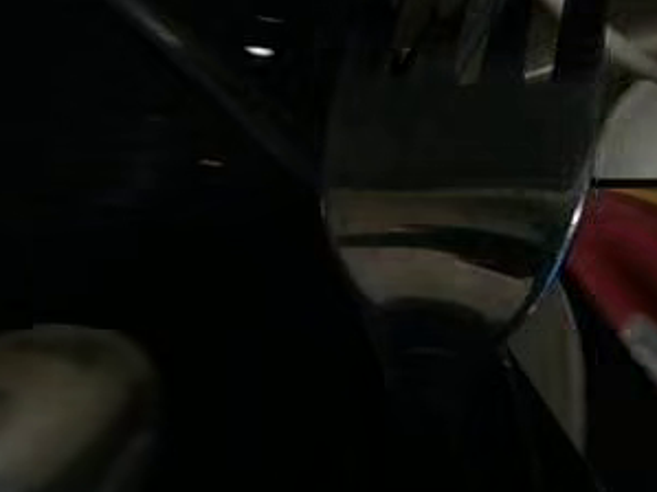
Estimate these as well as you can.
the fork seen at <482, 121> distance from lens: 4 inches.
farther one between pixel <644, 315> and pixel <225, 143>: Pixel <644, 315>.
pixel <110, 143> z distance from camera: 7 inches.
depth to pixel <416, 148>: 4 inches.
